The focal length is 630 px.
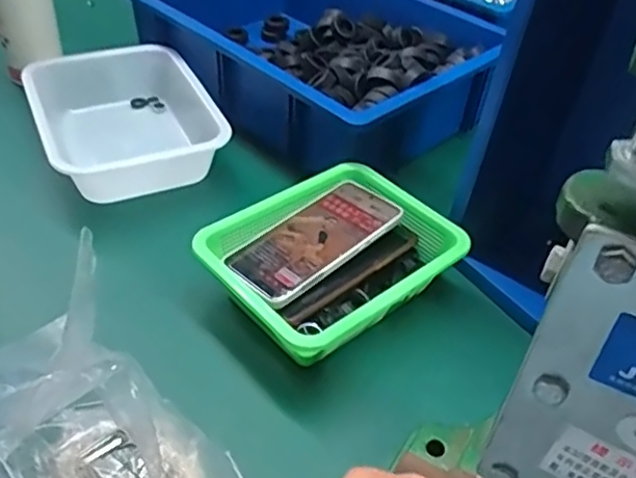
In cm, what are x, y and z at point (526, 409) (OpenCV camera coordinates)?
(7.2, 5.9, 21.8)

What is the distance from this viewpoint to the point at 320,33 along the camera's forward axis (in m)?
0.897

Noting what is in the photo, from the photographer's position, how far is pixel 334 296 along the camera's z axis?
54.6cm

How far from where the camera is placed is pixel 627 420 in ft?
0.652

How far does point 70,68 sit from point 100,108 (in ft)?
0.198

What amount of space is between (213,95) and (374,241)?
0.331 meters

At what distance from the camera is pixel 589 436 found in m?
0.212

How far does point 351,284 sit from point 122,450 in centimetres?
22.5

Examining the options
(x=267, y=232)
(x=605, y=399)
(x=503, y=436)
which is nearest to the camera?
(x=605, y=399)

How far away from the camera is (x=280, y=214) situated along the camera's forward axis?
0.591m

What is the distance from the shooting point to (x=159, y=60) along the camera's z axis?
31.69 inches

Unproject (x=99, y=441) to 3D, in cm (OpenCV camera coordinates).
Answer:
(-15.5, 14.3, 44.8)

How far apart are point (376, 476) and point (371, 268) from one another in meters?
0.250

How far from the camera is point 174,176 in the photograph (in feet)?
2.264

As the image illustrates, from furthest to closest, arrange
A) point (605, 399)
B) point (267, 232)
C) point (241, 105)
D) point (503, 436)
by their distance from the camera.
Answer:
point (241, 105) → point (267, 232) → point (503, 436) → point (605, 399)

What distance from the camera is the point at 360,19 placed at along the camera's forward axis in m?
0.906

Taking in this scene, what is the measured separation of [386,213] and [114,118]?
39.1 cm

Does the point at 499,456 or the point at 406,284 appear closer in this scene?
the point at 499,456

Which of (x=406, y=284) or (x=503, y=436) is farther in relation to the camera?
(x=406, y=284)

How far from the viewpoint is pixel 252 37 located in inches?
38.25

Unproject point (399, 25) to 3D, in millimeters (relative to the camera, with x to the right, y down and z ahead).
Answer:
(110, -287, 852)

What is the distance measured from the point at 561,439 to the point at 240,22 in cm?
92.4
